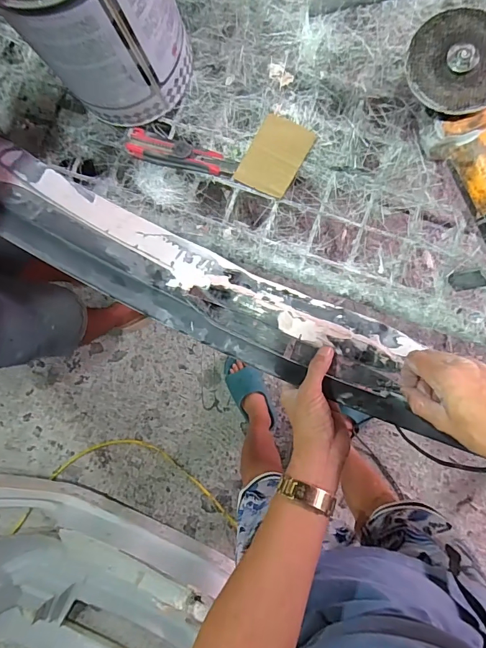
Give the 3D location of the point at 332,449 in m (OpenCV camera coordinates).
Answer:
(0.092, 0.129, 0.416)

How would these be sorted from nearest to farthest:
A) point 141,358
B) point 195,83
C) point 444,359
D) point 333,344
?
point 444,359 < point 333,344 < point 195,83 < point 141,358

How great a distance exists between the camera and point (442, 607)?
0.44 meters

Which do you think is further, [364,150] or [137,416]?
[137,416]

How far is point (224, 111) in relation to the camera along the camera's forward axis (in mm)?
526

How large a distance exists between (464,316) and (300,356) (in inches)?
7.83

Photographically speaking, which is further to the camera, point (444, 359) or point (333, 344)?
point (333, 344)

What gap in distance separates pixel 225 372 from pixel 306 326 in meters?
0.84

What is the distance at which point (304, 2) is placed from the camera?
0.50 m

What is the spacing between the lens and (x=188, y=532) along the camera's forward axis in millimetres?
1321

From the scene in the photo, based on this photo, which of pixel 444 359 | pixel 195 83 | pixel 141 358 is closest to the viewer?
pixel 444 359

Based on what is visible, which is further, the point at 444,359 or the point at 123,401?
the point at 123,401

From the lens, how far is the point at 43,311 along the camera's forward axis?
0.74m

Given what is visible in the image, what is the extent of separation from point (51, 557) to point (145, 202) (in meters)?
1.22

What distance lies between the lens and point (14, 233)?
504 mm

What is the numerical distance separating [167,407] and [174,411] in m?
0.03

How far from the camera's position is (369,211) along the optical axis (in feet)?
1.64

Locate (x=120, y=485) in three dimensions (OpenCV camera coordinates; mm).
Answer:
(-409, 537, 1348)

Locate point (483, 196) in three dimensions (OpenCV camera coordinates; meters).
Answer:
(0.254, -0.135, 0.428)

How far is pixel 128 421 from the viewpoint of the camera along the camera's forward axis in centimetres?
133.9

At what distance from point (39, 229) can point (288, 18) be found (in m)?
0.41

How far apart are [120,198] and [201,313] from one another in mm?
199

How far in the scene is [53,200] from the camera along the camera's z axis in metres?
0.49
